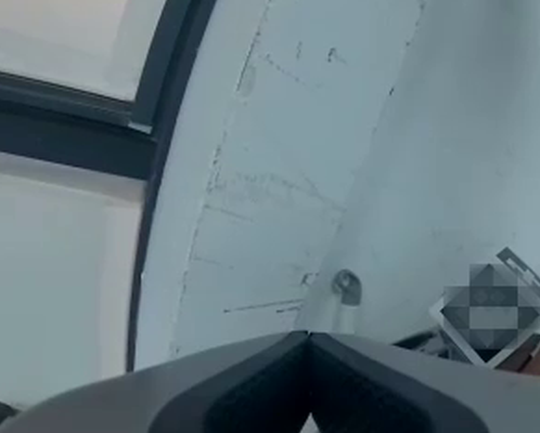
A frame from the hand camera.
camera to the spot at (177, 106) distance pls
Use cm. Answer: ~36.8 centimeters.
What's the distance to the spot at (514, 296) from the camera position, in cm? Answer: ~15.1 centimeters.
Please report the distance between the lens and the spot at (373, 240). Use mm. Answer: ~292 millimeters.
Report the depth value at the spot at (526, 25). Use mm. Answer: ~244 millimeters.
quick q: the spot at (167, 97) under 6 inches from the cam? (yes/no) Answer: No.
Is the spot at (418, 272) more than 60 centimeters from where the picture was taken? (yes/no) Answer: No.
